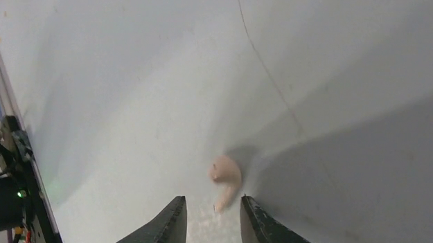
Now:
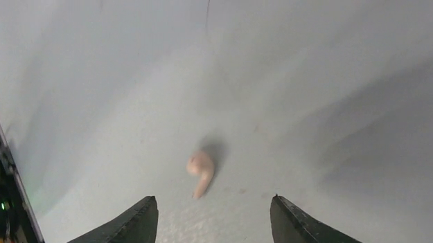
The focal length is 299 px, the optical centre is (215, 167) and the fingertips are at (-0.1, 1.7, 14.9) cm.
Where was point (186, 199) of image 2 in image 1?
[206, 210]
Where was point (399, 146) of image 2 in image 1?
out of view
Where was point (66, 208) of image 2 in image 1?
[80, 201]
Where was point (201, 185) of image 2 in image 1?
[225, 197]
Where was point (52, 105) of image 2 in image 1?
[65, 88]
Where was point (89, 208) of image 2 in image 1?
[103, 204]
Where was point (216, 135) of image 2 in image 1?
[243, 137]
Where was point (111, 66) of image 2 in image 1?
[125, 43]
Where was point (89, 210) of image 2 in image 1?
[102, 206]
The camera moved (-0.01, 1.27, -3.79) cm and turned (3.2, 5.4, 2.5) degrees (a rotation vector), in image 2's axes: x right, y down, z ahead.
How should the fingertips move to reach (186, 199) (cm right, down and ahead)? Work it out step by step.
In image 1: (206, 210)
Lens distortion: small
Without the rotation = (206, 210) rotated by (-3.2, -5.4, -2.5) degrees = (180, 229)
Parallax in y = 229 - 199 = 30 px
Pixels from centre = 229 - 167 = 62 px
Depth = (focal length × move down - pixels from centre × move ahead) / parallax = (299 × 1.27 - 62 × (-3.79)) / 30 = (379.73 - (-234.98)) / 30 = 614.71 / 30 = 20.5 cm
Right of the camera = (x - centre x) × depth / focal length = (186 - 215) × 20.5 / 299 = -2.0 cm
Down from the camera = (y - centre y) × depth / focal length = (199 - 167) × 20.5 / 299 = 2.2 cm
From the fingertips = (right, down, depth) - fingertips = (-2.0, 2.2, 20.5) - (-0.1, 1.7, 14.9) = (-1.9, 0.5, 5.6) cm
Would the fingertips close on that exact spot? no
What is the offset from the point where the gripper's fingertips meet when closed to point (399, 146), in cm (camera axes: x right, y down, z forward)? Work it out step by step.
In image 1: out of view, so can't triangulate
Estimated depth ≈ 13.0 cm
Right of the camera = (x - centre x) × depth / focal length = (399 - 215) × 13.0 / 299 = 8.0 cm
Down from the camera = (y - centre y) × depth / focal length = (146 - 167) × 13.0 / 299 = -0.9 cm
From the fingertips = (right, down, depth) - fingertips = (8.0, -0.9, 13.0) - (-0.1, 1.7, 14.9) = (8.1, -2.6, -1.9) cm
Would the fingertips close on that exact spot? no
